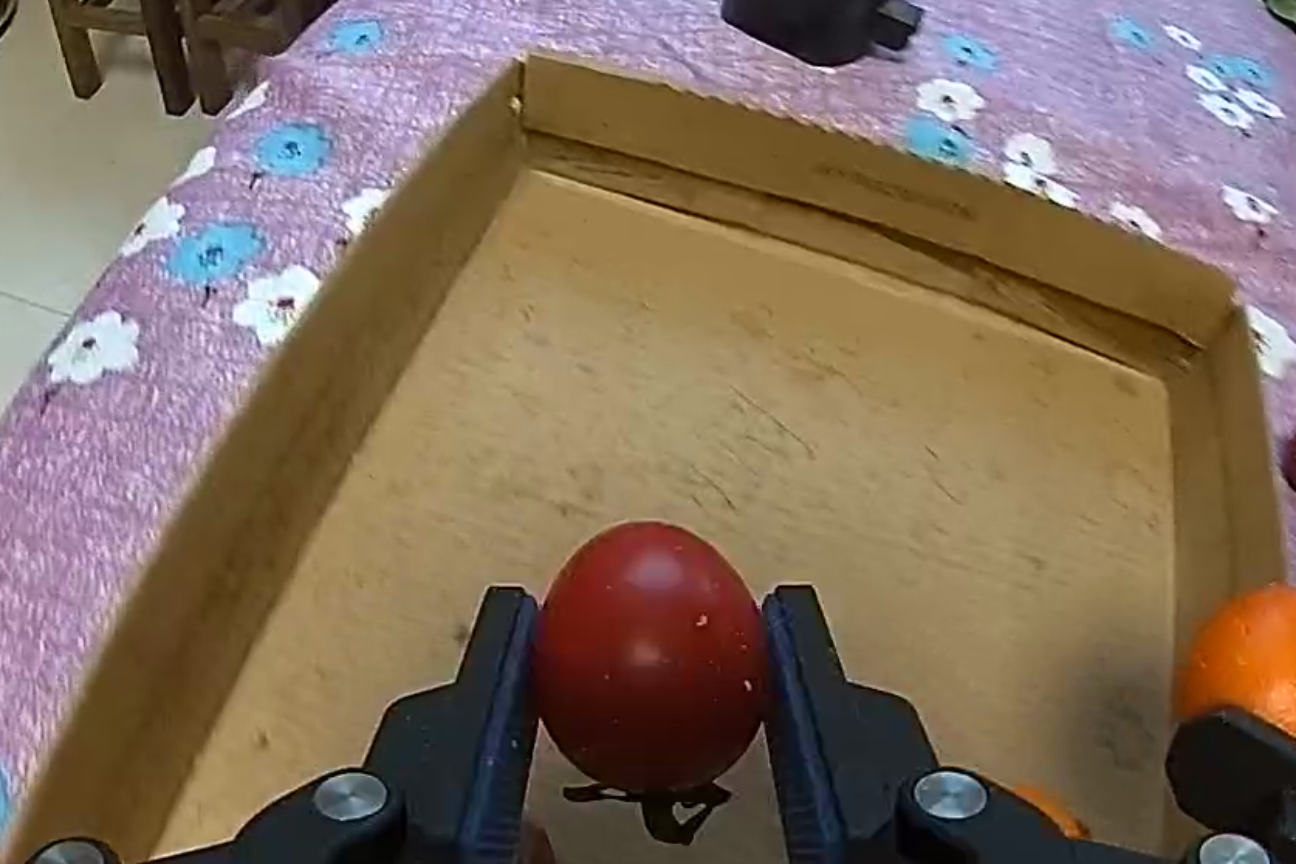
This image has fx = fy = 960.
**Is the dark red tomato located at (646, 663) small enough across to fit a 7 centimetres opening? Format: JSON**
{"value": true}

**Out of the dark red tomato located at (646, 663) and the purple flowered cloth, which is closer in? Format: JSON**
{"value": "dark red tomato"}

